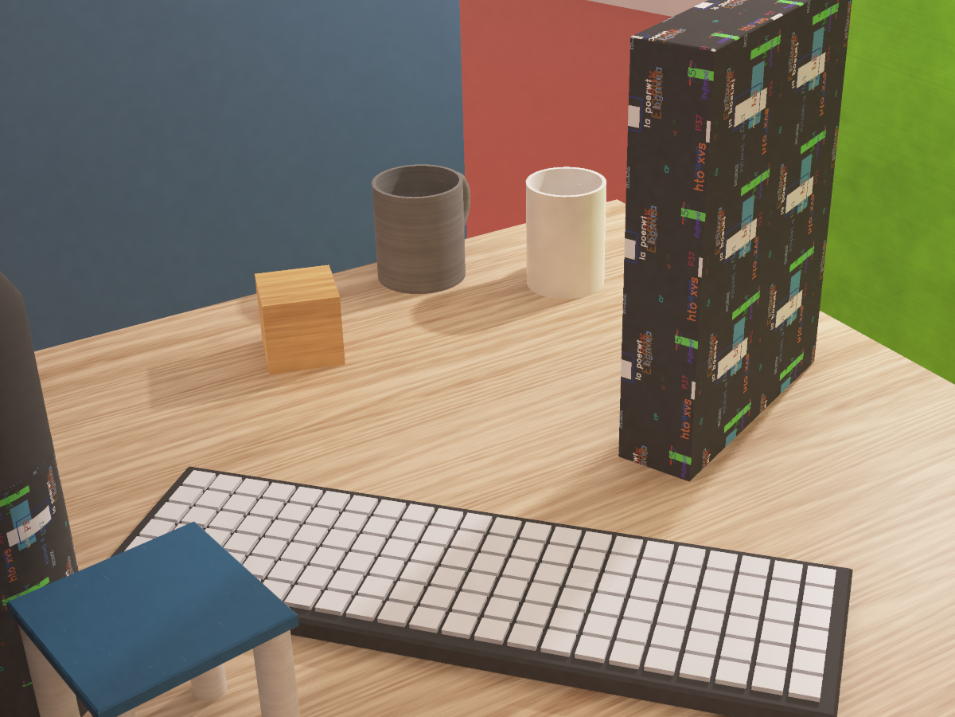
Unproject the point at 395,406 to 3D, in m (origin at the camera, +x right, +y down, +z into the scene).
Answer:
(-0.060, 0.035, 1.022)

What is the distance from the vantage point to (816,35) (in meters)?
0.898

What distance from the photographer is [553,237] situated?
3.755 feet

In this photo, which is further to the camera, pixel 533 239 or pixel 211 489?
pixel 533 239

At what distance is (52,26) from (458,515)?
73.6cm

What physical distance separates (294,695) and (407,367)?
426 mm

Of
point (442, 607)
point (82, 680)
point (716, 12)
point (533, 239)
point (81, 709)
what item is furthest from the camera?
point (533, 239)

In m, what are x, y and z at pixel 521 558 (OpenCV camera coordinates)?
(0.026, 0.120, 0.833)

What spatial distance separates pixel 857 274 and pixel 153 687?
105.9 centimetres

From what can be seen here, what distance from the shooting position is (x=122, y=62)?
4.535 ft

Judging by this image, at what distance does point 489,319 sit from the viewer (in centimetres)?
114.1

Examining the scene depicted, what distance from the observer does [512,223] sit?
3.362 m

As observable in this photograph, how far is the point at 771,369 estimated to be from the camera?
0.994 m

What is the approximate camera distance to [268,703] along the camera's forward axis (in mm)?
674

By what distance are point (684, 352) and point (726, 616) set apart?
0.589ft

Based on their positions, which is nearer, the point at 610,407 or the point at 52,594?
the point at 52,594

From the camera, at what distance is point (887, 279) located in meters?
1.453
